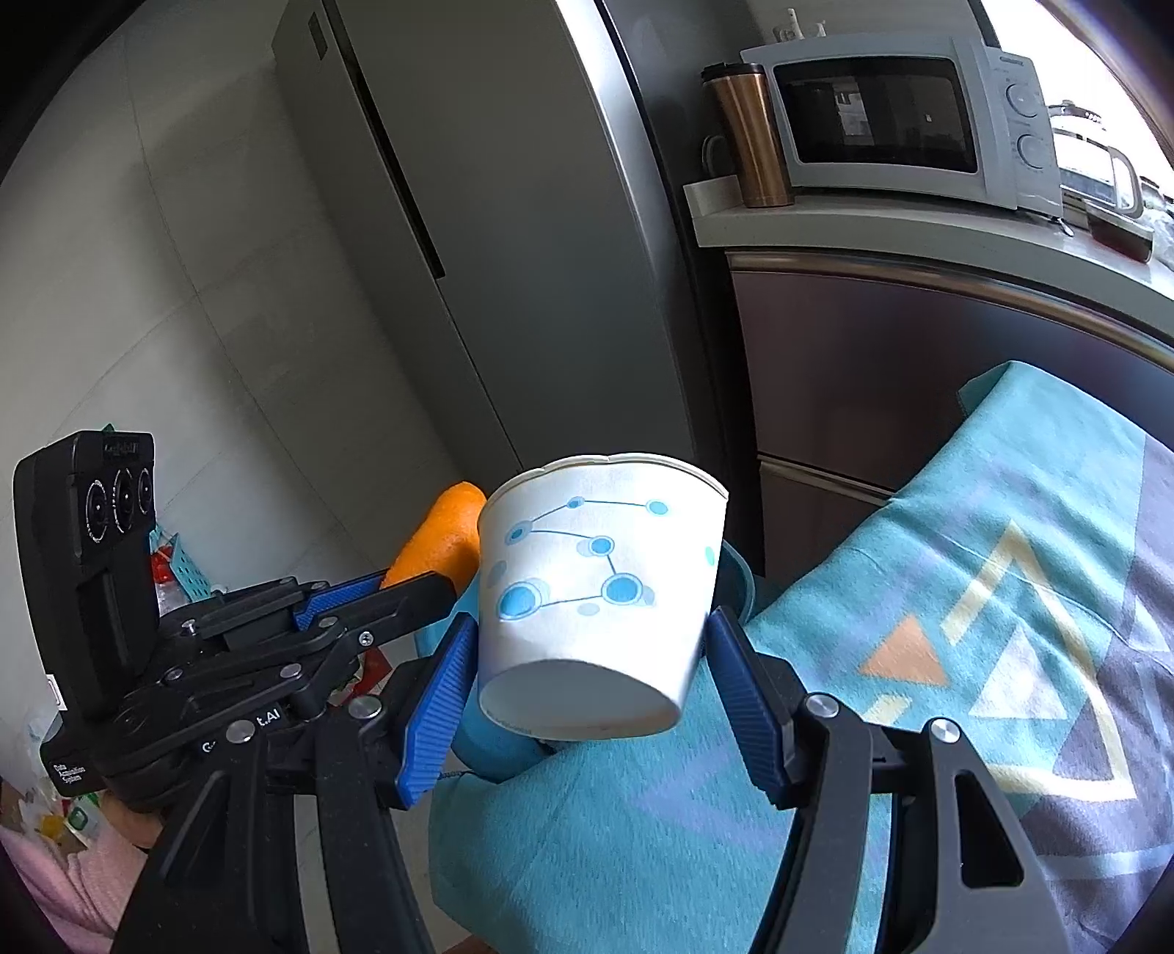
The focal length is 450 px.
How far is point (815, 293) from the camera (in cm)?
43.2
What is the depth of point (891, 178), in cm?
37.6
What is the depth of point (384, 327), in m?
1.10
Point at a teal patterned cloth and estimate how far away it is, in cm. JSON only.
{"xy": [918, 624], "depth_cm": 13.5}
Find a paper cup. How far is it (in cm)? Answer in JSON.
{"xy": [599, 588], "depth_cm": 10.4}
